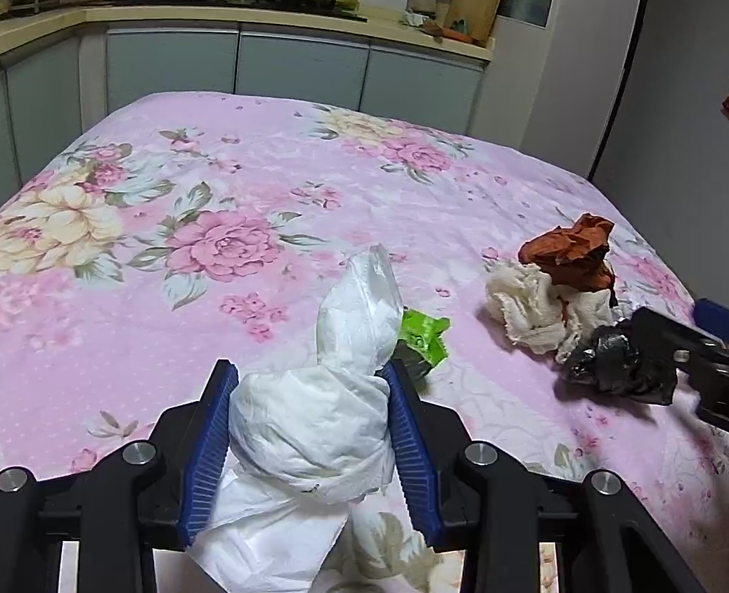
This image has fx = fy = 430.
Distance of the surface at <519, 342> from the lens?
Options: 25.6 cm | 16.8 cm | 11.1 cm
25.6 cm
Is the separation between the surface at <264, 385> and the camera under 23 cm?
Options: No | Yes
Yes
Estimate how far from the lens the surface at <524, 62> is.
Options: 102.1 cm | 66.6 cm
102.1 cm
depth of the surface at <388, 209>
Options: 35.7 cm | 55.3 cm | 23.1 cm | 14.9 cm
35.7 cm
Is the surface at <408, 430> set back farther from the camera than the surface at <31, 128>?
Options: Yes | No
No
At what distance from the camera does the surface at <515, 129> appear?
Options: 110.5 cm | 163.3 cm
110.5 cm
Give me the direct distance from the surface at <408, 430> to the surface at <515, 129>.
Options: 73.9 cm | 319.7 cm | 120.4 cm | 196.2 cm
120.4 cm
